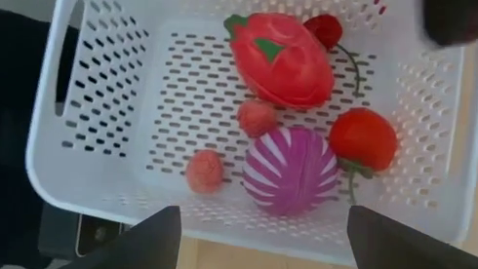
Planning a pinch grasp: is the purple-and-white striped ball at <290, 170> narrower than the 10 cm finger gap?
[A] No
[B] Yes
B
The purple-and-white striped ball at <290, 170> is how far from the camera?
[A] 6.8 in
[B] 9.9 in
A
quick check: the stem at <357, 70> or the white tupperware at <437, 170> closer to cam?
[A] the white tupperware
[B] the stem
A
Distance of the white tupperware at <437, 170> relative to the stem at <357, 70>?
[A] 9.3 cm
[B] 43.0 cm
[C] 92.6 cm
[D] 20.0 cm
A
